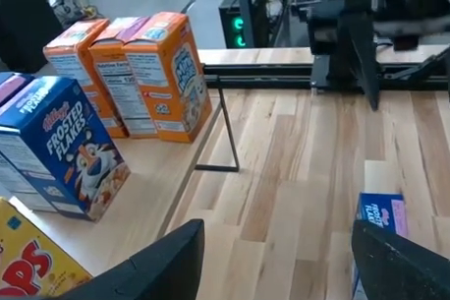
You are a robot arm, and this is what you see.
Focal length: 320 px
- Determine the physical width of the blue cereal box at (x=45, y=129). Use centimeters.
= 8.1
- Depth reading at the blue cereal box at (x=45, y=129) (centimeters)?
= 25.2
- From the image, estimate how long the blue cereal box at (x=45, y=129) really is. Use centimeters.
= 12.6
